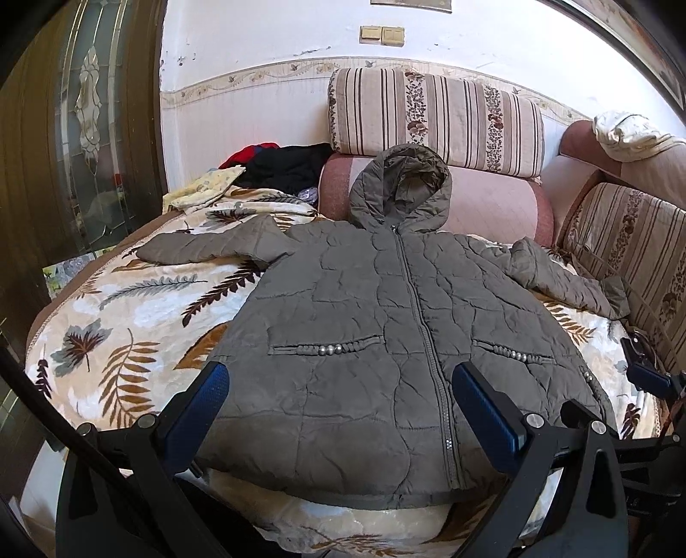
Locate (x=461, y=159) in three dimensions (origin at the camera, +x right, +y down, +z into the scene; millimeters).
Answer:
(382, -404, 709)

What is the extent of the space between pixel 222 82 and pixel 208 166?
419 mm

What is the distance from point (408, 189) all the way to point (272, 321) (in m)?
0.553

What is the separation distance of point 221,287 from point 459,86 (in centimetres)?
90.3

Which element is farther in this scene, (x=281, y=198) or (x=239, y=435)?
(x=281, y=198)

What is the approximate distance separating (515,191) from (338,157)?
1.942 ft

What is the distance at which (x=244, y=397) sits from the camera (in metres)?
0.231

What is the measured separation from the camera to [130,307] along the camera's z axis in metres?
0.356

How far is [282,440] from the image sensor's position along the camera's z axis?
197 millimetres

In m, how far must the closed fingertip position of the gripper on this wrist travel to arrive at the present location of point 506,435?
0.088

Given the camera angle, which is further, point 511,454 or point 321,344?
point 321,344

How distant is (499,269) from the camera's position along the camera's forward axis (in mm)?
469

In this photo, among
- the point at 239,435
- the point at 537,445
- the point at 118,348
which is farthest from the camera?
the point at 118,348

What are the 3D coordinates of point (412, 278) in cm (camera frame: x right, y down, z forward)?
(12.2, -1.3, 44.4)

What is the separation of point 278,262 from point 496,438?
0.450 meters

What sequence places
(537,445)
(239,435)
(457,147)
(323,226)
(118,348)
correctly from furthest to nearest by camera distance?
1. (457,147)
2. (323,226)
3. (118,348)
4. (239,435)
5. (537,445)

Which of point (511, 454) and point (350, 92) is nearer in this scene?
point (511, 454)

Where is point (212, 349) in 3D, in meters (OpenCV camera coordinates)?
(-0.154, 0.075, 0.283)

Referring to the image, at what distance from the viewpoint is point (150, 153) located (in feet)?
2.917

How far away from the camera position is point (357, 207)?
63.5 centimetres

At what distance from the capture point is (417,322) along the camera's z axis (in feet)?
1.110

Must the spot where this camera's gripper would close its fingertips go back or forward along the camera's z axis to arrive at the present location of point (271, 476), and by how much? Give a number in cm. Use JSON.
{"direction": "forward", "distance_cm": 4.4}

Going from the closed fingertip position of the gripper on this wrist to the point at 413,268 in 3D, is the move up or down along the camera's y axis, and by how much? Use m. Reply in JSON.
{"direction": "up", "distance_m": 0.069}

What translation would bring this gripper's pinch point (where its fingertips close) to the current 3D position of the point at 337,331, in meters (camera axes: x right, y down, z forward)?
(-0.005, 0.020, 0.190)

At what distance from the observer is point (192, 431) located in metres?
0.070

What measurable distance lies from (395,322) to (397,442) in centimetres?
16.4

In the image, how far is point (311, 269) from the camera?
1.469 ft
